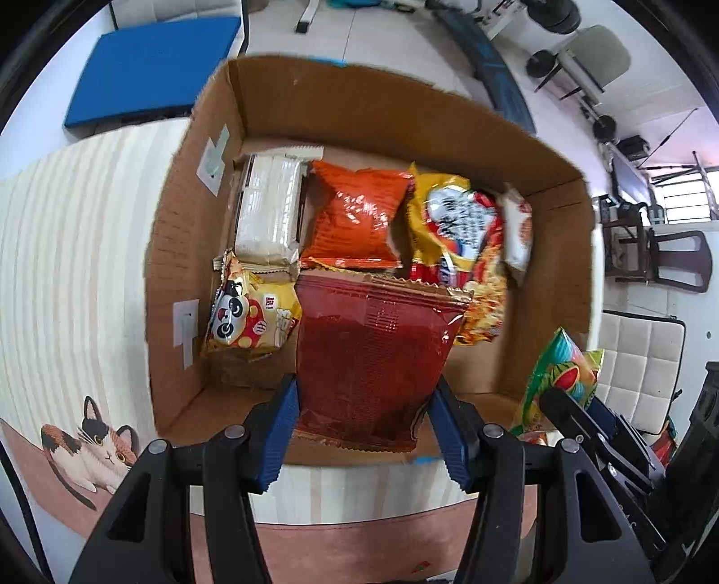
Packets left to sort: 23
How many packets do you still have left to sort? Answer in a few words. 23 packets
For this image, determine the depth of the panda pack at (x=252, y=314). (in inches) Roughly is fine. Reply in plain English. I'd estimate 7 inches.
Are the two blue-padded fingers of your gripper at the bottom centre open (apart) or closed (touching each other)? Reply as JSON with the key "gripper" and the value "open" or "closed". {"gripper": "open"}
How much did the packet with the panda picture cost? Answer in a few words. Can't tell from the photo.
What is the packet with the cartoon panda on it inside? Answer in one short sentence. The panda packet is inside the cardboard box.
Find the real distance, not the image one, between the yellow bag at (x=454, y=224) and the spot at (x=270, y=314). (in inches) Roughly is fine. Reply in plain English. I get 7 inches.
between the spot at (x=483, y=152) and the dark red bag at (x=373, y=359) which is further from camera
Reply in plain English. The spot at (x=483, y=152) is more distant.
